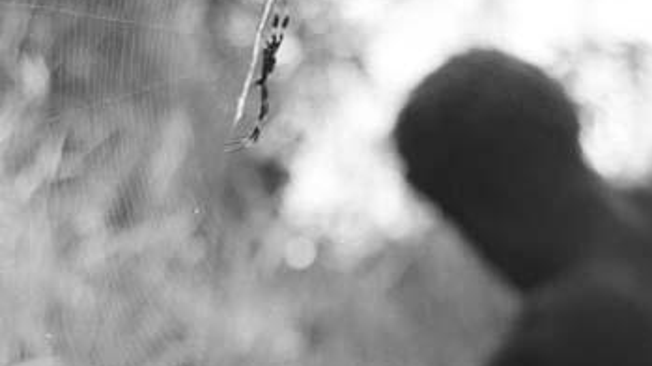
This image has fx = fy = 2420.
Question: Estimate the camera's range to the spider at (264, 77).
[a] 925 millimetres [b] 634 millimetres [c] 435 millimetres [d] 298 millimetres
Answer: a

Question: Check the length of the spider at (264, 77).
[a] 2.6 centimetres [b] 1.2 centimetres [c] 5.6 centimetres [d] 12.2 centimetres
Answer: c

